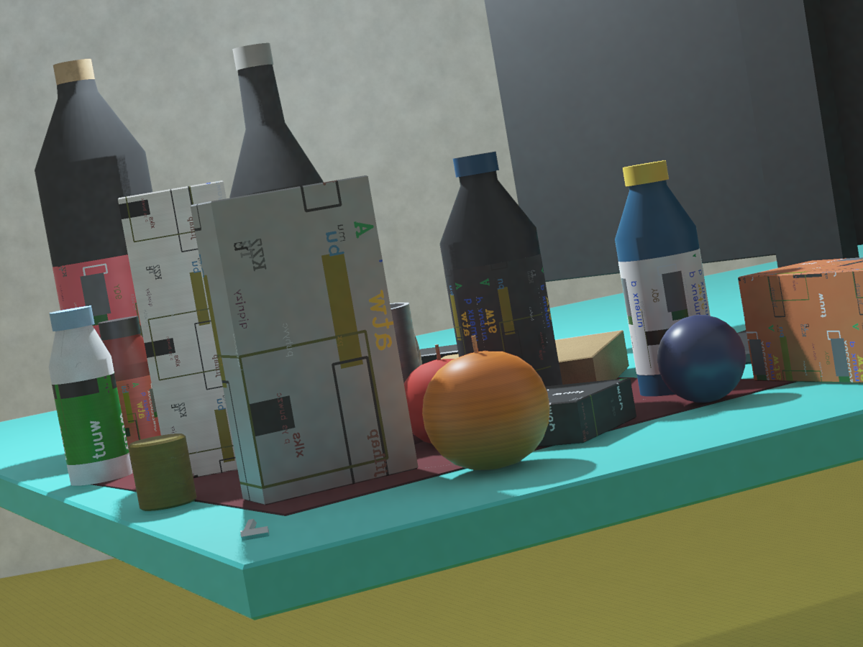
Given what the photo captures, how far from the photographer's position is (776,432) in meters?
1.079

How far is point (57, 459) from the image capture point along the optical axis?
1.546 meters

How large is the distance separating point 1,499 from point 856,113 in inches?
28.59

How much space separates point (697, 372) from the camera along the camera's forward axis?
1.204m

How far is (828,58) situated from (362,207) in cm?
44.2

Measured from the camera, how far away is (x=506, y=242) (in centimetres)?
127.1

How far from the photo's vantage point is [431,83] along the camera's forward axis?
14.996 ft

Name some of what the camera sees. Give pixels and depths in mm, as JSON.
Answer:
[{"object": "cylinder", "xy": [162, 471], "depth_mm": 1167}, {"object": "box", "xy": [304, 338], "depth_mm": 1128}]

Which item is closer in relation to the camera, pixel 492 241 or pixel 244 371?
pixel 244 371

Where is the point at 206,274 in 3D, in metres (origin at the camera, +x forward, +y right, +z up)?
(1.135, -0.134, 0.029)

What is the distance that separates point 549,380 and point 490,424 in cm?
21.9

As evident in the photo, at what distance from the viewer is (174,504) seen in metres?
1.170

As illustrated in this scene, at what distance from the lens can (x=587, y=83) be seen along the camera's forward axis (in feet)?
5.068

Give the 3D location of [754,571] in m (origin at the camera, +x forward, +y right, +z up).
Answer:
(3.359, 0.569, -0.438)

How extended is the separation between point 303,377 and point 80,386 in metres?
0.274

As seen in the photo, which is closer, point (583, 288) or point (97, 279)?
point (97, 279)

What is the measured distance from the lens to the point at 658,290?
128.9 centimetres

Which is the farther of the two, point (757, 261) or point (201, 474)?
point (757, 261)
